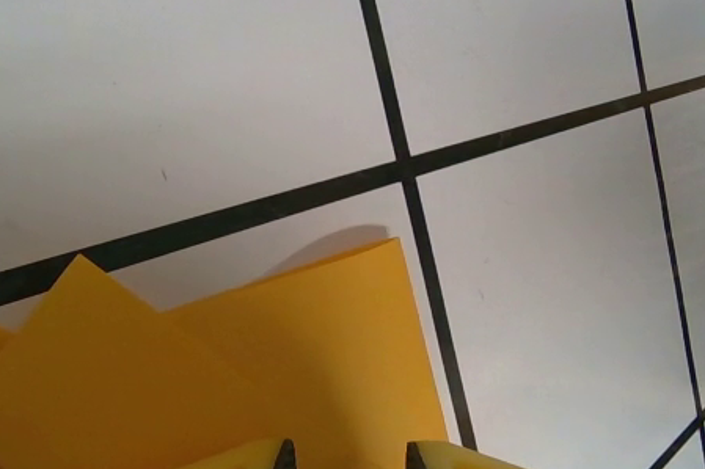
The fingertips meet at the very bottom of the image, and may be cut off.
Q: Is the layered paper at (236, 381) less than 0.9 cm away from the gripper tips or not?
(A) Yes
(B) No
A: B
